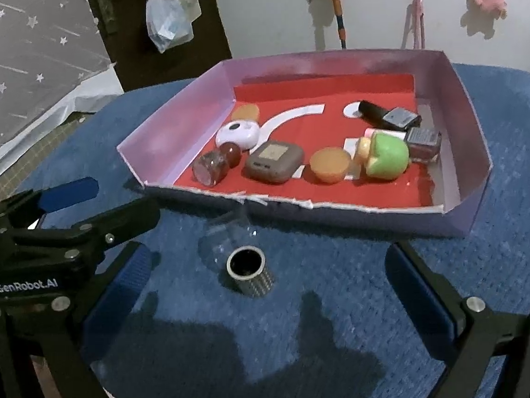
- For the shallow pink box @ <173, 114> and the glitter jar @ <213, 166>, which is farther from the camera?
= shallow pink box
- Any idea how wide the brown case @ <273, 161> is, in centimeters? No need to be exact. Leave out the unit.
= 5
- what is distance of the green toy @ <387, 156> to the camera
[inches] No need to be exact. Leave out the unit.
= 9
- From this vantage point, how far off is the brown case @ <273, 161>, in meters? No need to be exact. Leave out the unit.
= 0.26
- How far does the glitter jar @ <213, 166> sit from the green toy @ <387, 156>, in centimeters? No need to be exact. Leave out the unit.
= 16
